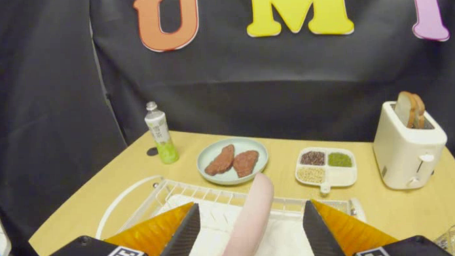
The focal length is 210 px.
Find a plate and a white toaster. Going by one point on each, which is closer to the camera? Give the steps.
Plate: at (244, 145), depth ~ 66.8 cm
White toaster: at (407, 146), depth ~ 36.3 cm
Compare the depths: 36.3 < 66.8
Closer: white toaster
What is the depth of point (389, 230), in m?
0.310
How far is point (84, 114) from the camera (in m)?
0.684
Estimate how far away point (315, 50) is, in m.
0.622
